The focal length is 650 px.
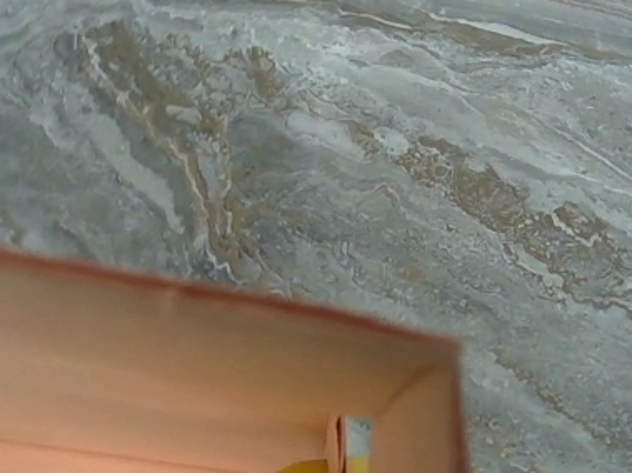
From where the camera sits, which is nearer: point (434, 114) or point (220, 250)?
point (220, 250)

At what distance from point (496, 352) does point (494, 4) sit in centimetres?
18.8

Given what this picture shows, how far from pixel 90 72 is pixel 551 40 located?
227 millimetres

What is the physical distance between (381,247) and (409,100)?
0.257ft

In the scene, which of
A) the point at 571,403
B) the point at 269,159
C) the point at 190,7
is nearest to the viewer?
the point at 571,403

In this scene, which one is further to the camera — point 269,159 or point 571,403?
point 269,159

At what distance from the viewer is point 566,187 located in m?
0.295

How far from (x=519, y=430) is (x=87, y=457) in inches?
6.12

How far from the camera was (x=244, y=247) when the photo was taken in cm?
26.8

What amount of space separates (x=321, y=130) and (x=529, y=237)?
0.341 feet

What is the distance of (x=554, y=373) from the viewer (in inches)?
10.12

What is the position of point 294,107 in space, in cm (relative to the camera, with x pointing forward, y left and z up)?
(30.0, 1.0, 5.9)

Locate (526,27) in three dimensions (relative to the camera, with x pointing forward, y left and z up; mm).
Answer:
(335, -109, 108)

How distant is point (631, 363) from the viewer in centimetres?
26.2

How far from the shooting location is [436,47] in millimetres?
323

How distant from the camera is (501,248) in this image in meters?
0.279

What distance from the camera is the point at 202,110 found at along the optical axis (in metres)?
0.294

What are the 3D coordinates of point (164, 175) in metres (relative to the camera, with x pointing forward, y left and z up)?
(0.279, 0.064, 0.026)

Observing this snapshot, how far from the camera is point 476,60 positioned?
0.322m

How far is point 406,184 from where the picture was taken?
0.945 ft

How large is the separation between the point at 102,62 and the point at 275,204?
0.106 m

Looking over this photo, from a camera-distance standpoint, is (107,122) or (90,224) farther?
(107,122)

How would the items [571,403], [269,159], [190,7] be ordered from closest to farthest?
[571,403] < [269,159] < [190,7]
